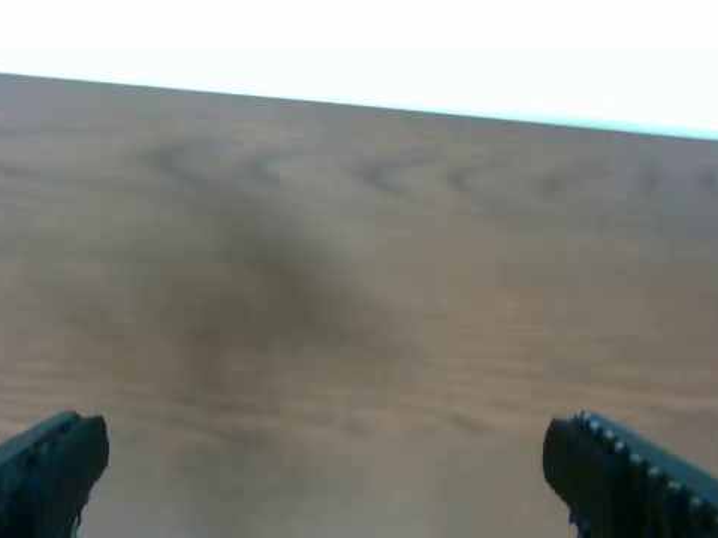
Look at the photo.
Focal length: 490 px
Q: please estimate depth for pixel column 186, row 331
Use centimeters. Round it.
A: About 37 centimeters.
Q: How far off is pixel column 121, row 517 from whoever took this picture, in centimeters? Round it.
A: About 30 centimeters.
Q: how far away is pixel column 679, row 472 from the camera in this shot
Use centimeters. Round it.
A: About 7 centimeters.
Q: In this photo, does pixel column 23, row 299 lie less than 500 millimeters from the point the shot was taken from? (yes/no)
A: Yes.
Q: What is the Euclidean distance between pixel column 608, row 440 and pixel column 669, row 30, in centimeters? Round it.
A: About 56 centimeters.
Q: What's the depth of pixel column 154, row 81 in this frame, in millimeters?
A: About 478 millimeters.
